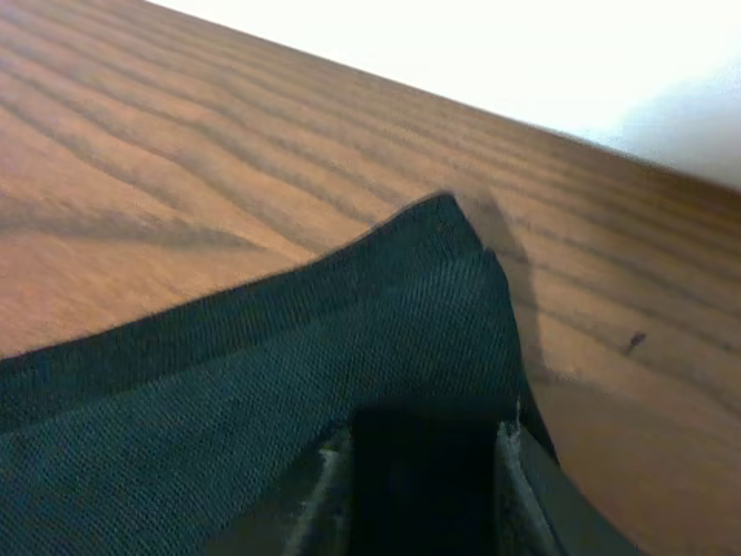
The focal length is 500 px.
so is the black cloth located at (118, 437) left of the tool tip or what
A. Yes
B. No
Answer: A.
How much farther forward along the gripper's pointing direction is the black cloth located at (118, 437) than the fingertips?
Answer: 0.3 inches
